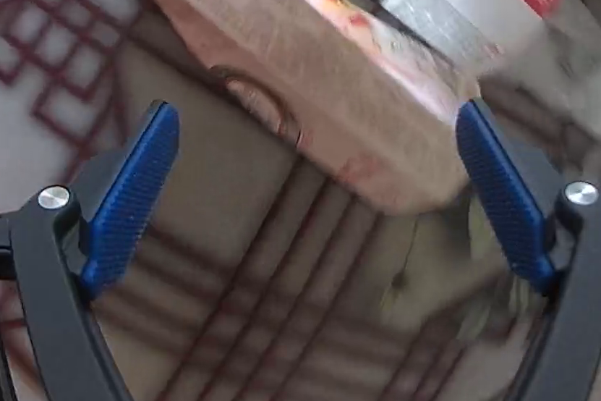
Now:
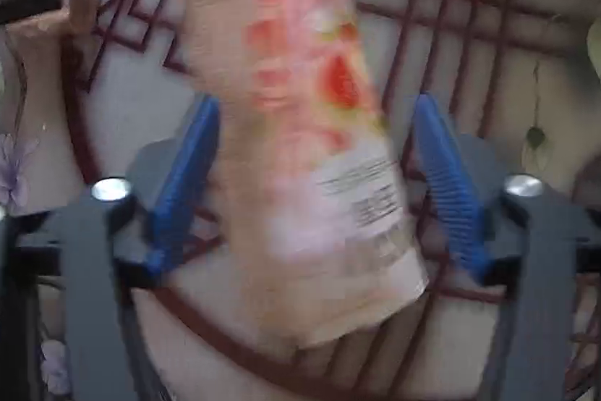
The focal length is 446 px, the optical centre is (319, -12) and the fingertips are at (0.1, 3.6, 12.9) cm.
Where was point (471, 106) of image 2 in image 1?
[349, 242]
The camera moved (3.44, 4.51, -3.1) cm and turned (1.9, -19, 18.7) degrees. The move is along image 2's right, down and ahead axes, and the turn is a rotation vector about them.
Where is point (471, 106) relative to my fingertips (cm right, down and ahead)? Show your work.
Match in image 1: (349, 242)
Lens distortion: too large to triangulate
Depth by eye: about 17.3 cm
Right of the camera: about 6.3 cm
Down from the camera: about 4.9 cm
From the fingertips = (right, down, depth) - fingertips = (6.3, 4.9, 17.3) - (0.1, 3.6, 12.9) = (6.2, 1.3, 4.4) cm
Between the fingers? no
